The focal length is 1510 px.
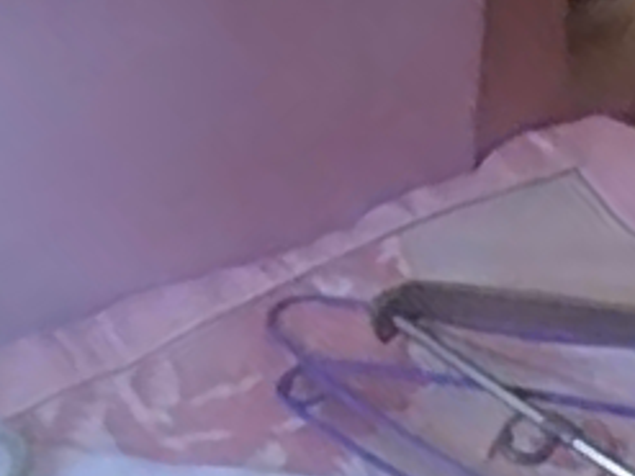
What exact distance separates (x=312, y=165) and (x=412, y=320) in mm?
107

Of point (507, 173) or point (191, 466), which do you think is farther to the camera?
point (507, 173)

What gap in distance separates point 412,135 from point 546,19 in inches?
5.12

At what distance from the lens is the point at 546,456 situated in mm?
698

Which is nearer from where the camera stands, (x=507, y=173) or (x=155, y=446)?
(x=155, y=446)

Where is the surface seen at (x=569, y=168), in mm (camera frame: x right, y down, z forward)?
(144, -40, 854)

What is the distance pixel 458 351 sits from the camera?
0.751 m

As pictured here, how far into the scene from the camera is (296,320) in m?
0.781

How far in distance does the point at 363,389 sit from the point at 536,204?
6.00 inches

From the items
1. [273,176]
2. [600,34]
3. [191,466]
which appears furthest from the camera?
[600,34]

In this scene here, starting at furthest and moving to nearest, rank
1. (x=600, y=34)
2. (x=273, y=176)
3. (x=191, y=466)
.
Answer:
(x=600, y=34), (x=273, y=176), (x=191, y=466)

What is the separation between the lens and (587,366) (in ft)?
2.429

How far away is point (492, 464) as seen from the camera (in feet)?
2.336

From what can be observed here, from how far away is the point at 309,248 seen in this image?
2.703 feet

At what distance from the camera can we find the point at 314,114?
2.589ft

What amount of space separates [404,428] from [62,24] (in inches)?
9.78

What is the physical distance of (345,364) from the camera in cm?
76.1

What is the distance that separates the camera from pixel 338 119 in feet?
2.614

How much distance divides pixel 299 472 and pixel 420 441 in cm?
5.9

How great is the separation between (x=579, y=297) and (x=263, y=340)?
16.3 centimetres

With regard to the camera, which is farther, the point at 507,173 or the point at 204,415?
the point at 507,173

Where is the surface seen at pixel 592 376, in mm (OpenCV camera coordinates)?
(135, 69, 738)

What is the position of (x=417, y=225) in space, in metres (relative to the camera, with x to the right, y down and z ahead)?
(0.054, -0.007, 0.808)
